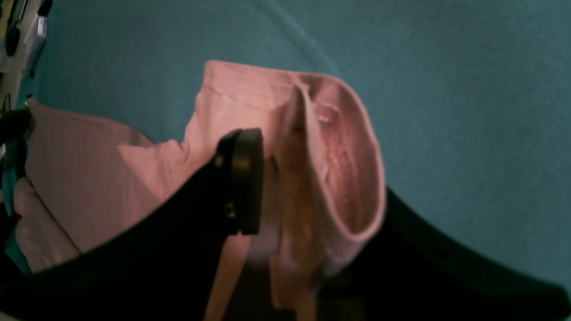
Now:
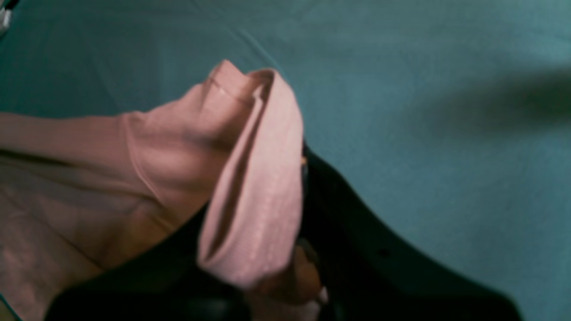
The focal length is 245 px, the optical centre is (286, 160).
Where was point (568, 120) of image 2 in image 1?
out of view
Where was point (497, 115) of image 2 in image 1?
out of view
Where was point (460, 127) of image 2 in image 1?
out of view
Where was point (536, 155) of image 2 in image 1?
out of view
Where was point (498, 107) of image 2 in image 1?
out of view
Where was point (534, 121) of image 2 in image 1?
out of view
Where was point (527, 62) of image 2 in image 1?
out of view
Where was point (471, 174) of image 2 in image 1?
out of view
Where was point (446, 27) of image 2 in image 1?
out of view
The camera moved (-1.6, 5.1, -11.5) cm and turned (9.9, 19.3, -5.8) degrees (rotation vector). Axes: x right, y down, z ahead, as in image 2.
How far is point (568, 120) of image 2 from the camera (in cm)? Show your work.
Match in image 1: out of view, so can't triangulate
Estimated depth ≈ 15.7 cm
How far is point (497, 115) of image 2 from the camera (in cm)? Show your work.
Match in image 1: out of view, so can't triangulate
Estimated depth ≈ 16.7 cm
